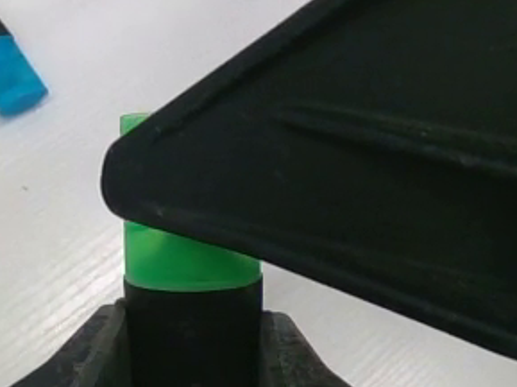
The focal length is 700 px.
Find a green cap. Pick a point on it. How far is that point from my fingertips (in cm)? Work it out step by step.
Where the fingertips would meet: at (197, 323), depth ≈ 14.9 cm
Green cap: at (161, 262), depth ≈ 13.3 cm
Ahead = object depth - fingertip depth = 13.3 - 14.9 = -1.6 cm
Right of the fingertips ≈ -0.6 cm
Down from the fingertips ≈ -1.3 cm
Straight-line distance = sqrt(ahead^2 + right^2 + down^2) = sqrt((-1.6)^2 + (-0.6)^2 + (-1.3)^2) = 2.1 cm
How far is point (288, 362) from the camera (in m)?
0.114
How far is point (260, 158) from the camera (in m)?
0.114
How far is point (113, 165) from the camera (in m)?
0.124
